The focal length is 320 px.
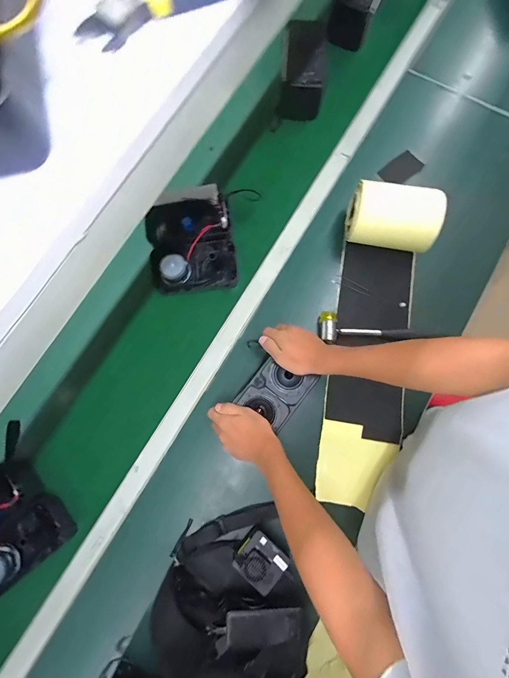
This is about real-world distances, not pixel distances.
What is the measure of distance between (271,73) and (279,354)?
1.921 feet

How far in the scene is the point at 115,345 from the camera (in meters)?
0.922

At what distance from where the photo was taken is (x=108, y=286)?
2.197 ft

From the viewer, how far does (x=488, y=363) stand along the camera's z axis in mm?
367

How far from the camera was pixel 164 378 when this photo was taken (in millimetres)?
975

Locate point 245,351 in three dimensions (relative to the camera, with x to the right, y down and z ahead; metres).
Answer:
(-0.019, 0.026, 0.685)

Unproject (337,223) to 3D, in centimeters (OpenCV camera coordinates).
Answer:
(19.1, -26.7, 74.8)

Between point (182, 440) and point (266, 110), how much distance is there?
2.382 ft

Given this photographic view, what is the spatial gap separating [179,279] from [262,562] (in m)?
0.551

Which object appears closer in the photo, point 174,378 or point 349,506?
point 349,506

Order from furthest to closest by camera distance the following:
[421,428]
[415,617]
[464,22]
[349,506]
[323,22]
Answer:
[464,22] → [323,22] → [349,506] → [421,428] → [415,617]

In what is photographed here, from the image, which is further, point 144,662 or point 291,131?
point 291,131

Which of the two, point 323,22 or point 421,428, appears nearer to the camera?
point 421,428

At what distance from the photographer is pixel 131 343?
0.946 metres

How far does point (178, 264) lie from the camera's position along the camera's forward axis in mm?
658

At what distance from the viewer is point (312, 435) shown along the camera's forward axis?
2.139ft

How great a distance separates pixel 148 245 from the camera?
0.683 metres

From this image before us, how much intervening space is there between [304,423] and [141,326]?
1.902 ft

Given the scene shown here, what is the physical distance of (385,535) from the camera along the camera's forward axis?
389 millimetres

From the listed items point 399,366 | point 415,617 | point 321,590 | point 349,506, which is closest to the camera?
point 415,617

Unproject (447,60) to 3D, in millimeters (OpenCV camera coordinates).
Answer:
(536, -776, 906)

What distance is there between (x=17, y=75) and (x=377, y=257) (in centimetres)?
64.6

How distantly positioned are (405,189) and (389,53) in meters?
0.658
